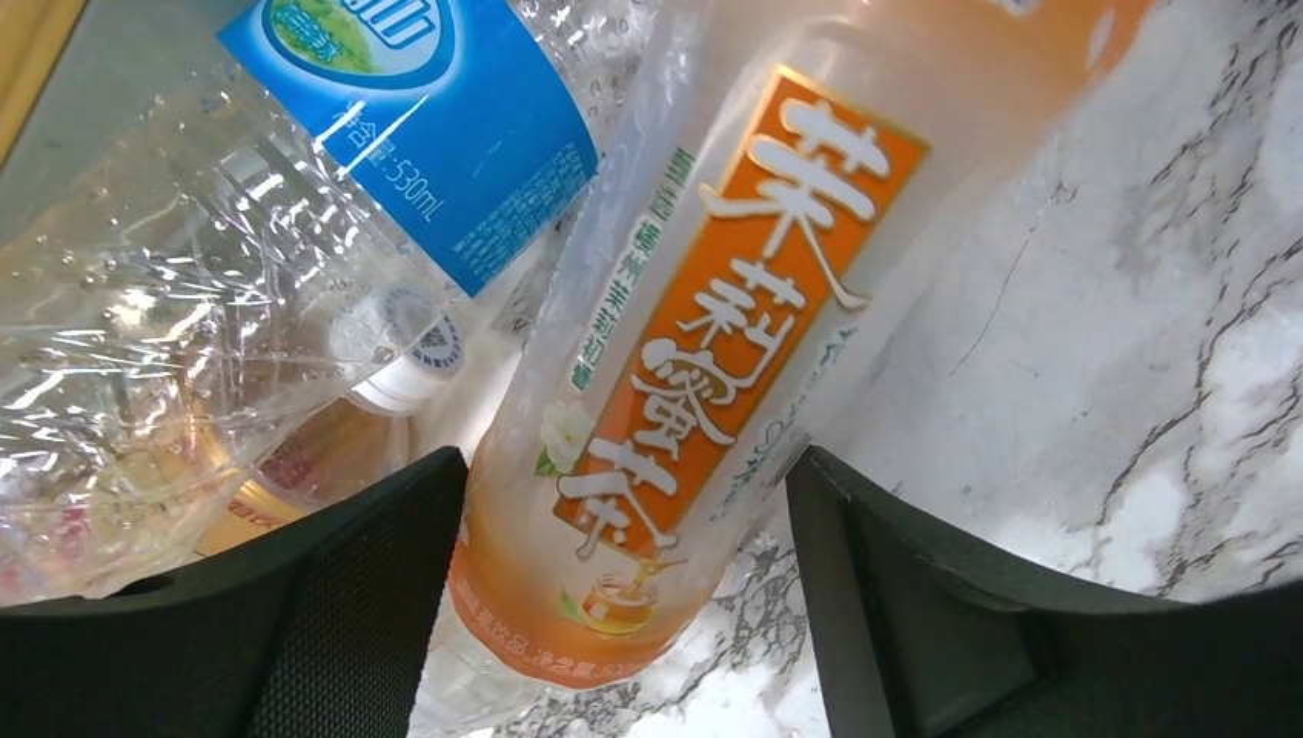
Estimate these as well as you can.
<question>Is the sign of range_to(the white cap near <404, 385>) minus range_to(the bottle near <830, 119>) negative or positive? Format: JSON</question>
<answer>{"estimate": "positive"}</answer>
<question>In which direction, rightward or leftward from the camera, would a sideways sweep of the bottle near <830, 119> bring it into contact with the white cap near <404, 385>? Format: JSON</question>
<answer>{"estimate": "leftward"}</answer>
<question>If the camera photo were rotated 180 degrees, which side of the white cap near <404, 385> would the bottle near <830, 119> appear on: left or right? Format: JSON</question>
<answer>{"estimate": "left"}</answer>
